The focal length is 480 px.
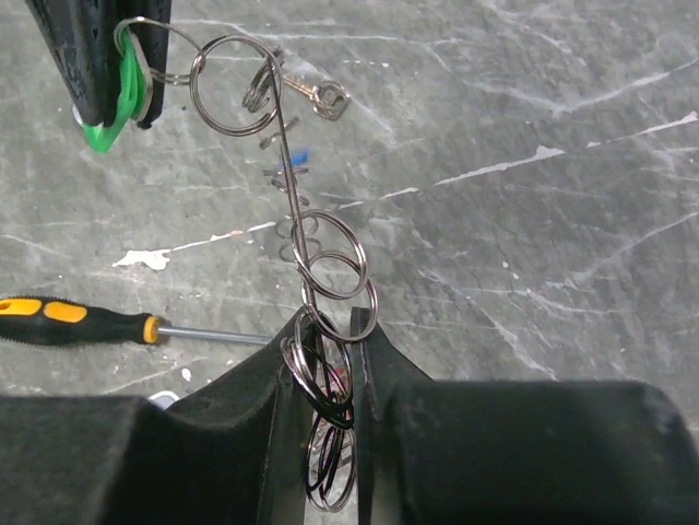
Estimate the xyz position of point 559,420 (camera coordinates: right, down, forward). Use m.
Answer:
(0.014, 0.011, 0.032)

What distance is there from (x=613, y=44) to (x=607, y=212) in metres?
0.140

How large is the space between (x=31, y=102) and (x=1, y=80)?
0.029 meters

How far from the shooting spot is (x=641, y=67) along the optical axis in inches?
14.35

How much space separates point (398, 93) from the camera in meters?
0.354

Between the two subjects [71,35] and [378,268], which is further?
[378,268]

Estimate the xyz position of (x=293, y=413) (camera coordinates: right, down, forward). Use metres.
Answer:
(-0.010, 0.027, 0.084)

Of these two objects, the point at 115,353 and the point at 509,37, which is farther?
the point at 509,37

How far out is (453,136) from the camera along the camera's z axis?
34.8 cm

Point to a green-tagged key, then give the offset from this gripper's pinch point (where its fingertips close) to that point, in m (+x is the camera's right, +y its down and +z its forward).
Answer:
(128, 90), offset (-0.046, -0.057, -0.043)

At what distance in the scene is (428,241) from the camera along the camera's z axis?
33.2 centimetres

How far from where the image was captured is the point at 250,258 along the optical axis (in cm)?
32.6

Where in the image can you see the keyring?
(289, 186)

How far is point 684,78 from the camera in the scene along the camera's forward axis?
36.4 centimetres

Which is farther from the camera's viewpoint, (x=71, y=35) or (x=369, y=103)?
(x=369, y=103)

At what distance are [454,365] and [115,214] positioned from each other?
255 mm

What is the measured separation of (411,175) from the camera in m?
0.341

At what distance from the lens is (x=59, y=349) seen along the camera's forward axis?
0.311 metres

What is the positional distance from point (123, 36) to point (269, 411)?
8.5cm
